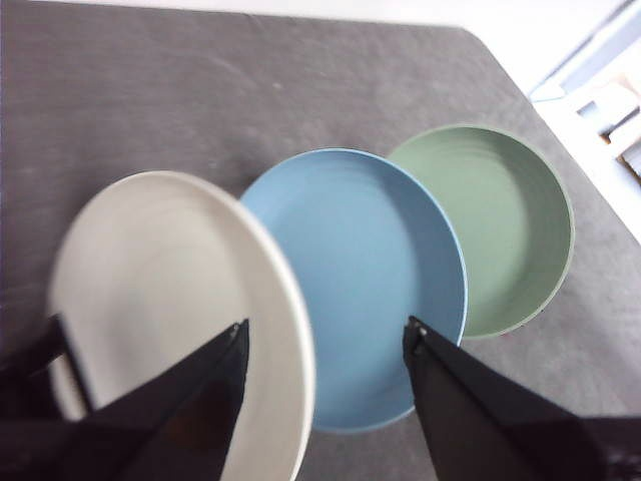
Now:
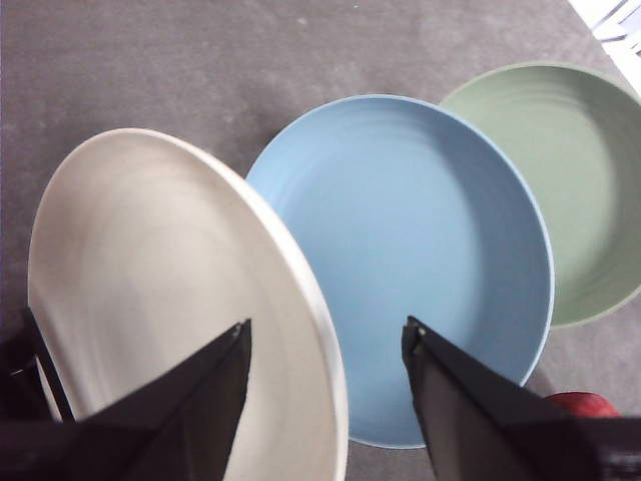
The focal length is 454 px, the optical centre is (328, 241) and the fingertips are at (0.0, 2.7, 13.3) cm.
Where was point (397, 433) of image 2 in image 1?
[356, 421]
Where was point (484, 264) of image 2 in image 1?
[420, 281]
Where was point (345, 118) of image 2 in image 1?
[314, 166]
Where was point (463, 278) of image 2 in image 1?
[405, 293]
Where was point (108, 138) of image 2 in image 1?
[136, 178]
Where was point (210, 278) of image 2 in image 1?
[210, 288]
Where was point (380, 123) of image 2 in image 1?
[341, 171]
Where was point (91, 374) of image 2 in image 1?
[99, 373]
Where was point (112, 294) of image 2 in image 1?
[126, 304]
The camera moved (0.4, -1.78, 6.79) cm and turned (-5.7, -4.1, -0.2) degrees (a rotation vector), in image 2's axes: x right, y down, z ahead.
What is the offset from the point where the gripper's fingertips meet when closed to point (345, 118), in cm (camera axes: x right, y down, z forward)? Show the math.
Match in image 1: (314, 166)
Lens distortion: small
Without the rotation = (314, 166) rotated by (5.7, 4.1, 0.2) degrees = (347, 119)
Disparity in x = 347 - 345 = 2 px, too small to triangulate
Estimated depth ≈ 27.2 cm
Right of the camera = (x - centre x) * depth / focal length = (345 - 328) * 27.2 / 454 = 1.0 cm
Down from the camera = (y - centre y) * depth / focal length = (118 - 241) * 27.2 / 454 = -7.4 cm
From the fingertips = (right, down, depth) - fingertips = (1.0, -7.4, 27.2) - (0.0, 2.7, 13.3) = (1.0, -10.1, 13.9) cm
Between the fingers? no
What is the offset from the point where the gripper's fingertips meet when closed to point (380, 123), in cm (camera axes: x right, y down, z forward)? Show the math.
Match in image 1: (341, 171)
Lens distortion: small
Without the rotation = (341, 171) rotated by (5.7, 4.1, 0.2) degrees = (375, 124)
Disparity in x = 375 - 380 = -5 px, too small to triangulate
Estimated depth ≈ 26.5 cm
Right of the camera = (x - centre x) * depth / focal length = (380 - 328) * 26.5 / 454 = 3.0 cm
Down from the camera = (y - centre y) * depth / focal length = (123 - 241) * 26.5 / 454 = -6.9 cm
From the fingertips = (right, down, depth) - fingertips = (3.0, -6.9, 26.5) - (0.0, 2.7, 13.3) = (3.0, -9.6, 13.2) cm
Between the fingers? no
